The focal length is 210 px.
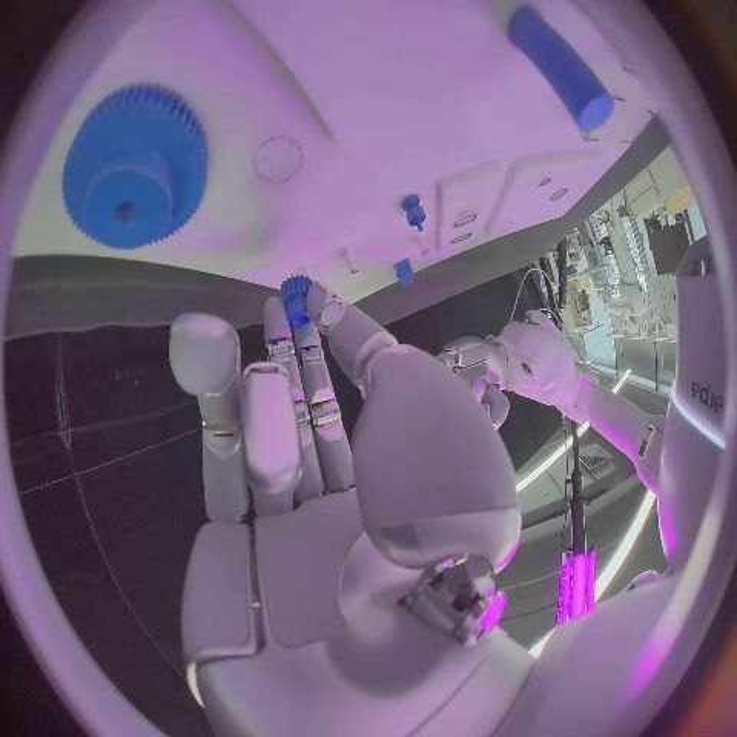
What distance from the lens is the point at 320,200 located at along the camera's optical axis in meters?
0.11

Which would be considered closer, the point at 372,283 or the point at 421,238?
the point at 421,238

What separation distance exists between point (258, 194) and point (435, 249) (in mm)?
213

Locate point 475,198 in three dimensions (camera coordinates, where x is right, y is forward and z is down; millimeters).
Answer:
(93, 134, -112)

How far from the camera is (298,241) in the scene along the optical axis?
0.14 metres

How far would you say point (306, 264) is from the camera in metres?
0.17

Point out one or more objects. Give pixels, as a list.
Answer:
- larger blue gear [135, 163]

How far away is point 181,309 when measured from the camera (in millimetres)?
145

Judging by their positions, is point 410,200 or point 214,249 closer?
point 214,249

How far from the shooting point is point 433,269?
307mm

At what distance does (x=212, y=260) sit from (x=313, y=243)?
0.08 m

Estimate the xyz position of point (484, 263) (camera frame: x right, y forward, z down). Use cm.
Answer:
(24.5, 35.1, -16.8)

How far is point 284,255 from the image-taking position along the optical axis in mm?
147

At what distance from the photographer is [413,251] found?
0.22m

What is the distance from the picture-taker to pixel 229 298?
175 millimetres

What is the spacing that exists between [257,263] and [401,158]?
4.62 inches

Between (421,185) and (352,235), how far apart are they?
6.4cm
